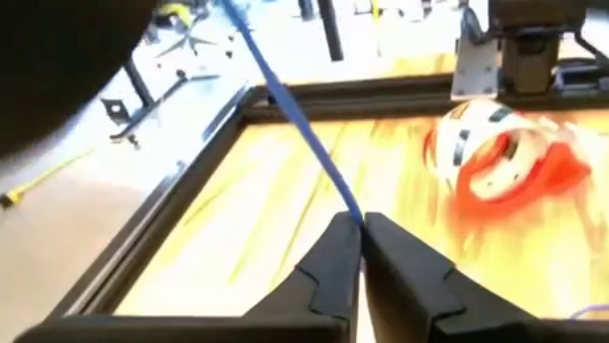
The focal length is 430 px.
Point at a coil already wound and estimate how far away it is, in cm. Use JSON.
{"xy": [502, 156], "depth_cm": 34.8}
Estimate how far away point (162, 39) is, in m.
3.157
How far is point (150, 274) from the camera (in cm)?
41.0
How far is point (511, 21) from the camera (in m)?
0.418
